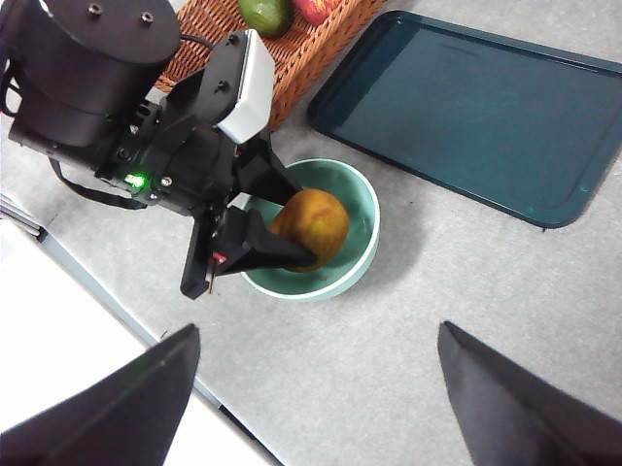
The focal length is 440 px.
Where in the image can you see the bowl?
(361, 254)

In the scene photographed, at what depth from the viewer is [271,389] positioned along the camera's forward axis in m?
0.34

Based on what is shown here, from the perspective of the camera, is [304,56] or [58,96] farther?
[304,56]

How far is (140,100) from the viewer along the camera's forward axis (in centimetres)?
22.4

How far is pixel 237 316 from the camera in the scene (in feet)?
1.25

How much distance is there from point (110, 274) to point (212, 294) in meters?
0.12

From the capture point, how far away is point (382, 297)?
1.147 ft

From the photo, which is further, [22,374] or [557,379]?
[22,374]

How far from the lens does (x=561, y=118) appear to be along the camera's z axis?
0.36m

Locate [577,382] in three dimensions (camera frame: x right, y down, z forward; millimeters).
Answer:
(169, 98, 287)

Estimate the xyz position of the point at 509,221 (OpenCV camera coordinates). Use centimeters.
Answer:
(15.0, -0.8, 34.5)

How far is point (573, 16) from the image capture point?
0.41 m

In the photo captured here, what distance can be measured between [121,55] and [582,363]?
322 millimetres

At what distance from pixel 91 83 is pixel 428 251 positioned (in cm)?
26.1

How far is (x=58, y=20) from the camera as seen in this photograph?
172 millimetres

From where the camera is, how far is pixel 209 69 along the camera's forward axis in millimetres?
238

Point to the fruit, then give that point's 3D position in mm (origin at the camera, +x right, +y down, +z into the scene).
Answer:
[312, 225], at (-5, -4, 314)

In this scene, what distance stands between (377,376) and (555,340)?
0.12 metres

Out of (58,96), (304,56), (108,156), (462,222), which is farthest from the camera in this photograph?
(304,56)
